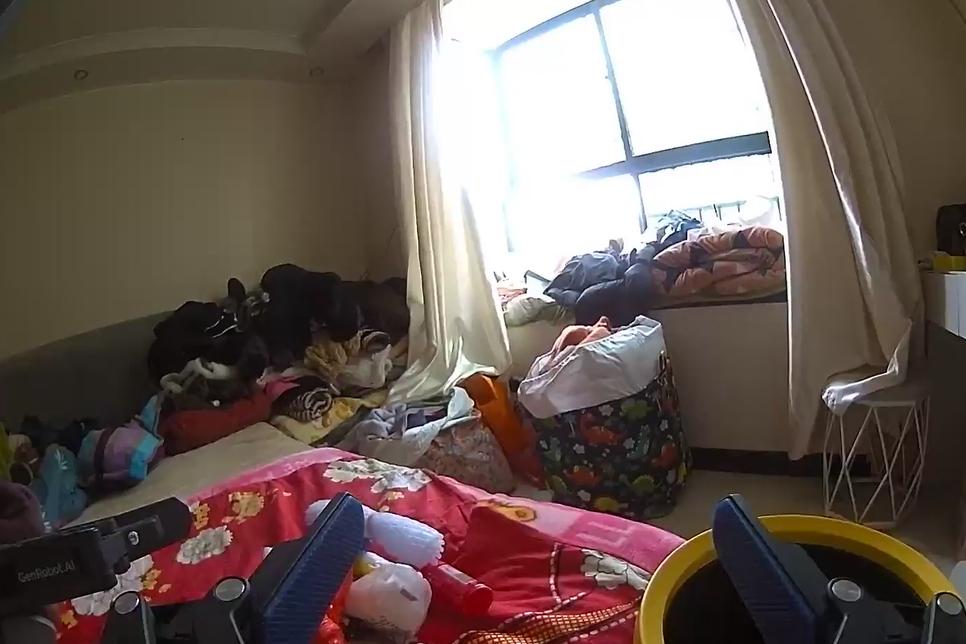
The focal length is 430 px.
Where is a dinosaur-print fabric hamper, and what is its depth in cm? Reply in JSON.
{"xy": [618, 457], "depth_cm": 128.6}
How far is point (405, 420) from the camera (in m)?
1.489
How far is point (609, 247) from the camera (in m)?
1.855
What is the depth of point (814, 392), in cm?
111.3
